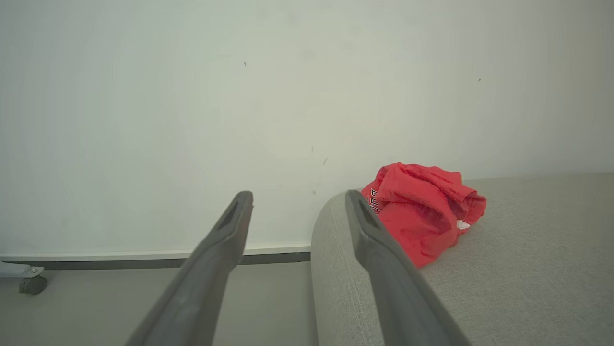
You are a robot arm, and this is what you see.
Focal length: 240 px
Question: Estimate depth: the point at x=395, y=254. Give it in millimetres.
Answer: 77

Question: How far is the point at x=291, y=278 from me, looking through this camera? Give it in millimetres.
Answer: 706

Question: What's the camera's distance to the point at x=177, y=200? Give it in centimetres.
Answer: 65.8

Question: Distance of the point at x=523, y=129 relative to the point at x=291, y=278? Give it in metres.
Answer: 0.743

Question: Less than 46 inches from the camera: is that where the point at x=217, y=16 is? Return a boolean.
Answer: True

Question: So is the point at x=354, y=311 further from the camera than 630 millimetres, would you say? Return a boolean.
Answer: False

